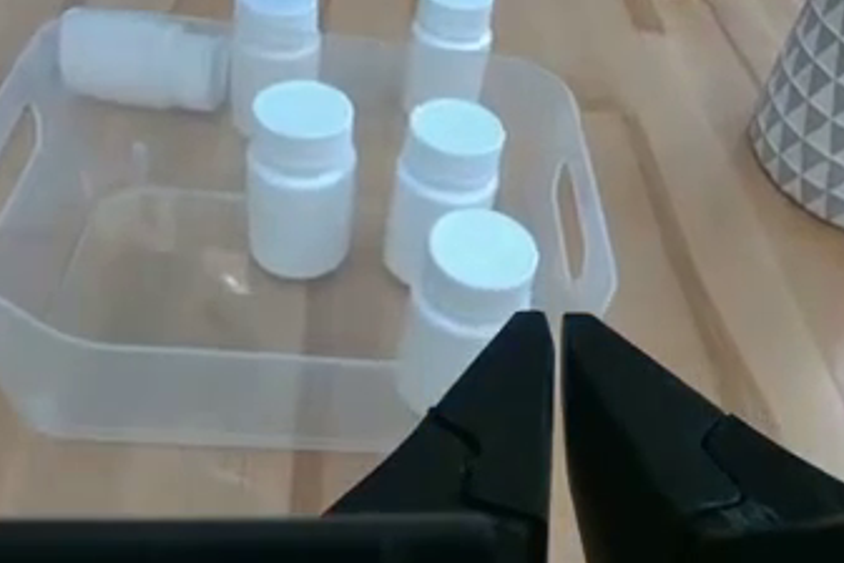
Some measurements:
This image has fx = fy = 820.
From the image, the width of the bottle @ (302, 144) is estimated at 3.8 centimeters.
Edge to edge, the cap @ (458, 131) spans 3.5 centimeters.
Lengthwise, the bottle @ (302, 144) comes in at around 7.8 centimeters.
